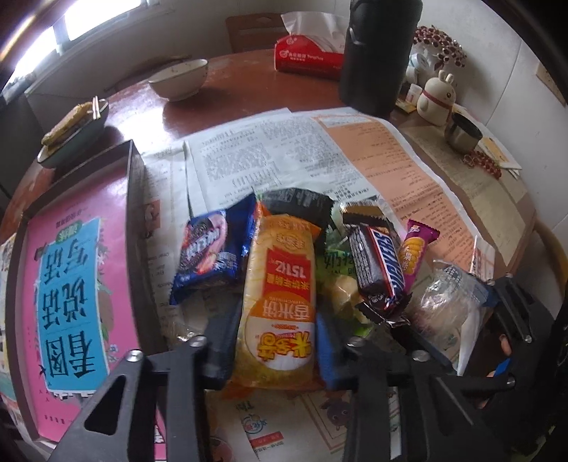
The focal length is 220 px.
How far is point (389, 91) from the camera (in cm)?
24.1
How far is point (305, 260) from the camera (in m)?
0.113
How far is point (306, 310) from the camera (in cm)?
9.9
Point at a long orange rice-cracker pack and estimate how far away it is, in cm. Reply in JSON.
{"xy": [277, 329], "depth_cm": 8.9}
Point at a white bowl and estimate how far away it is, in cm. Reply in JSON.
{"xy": [178, 82], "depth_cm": 25.9}
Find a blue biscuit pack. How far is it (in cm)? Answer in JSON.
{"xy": [217, 238], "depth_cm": 12.5}
